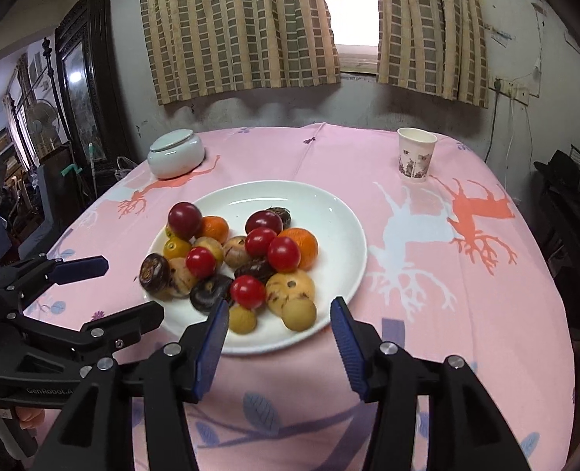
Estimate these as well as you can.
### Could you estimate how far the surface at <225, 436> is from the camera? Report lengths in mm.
Close to 138 mm.

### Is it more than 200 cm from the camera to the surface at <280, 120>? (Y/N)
N

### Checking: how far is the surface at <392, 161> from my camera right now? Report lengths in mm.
About 428 mm.

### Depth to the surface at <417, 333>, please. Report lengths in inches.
7.5 in, roughly.

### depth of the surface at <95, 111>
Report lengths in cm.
About 92.1 cm from the camera.

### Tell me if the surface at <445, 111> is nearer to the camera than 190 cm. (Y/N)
Y

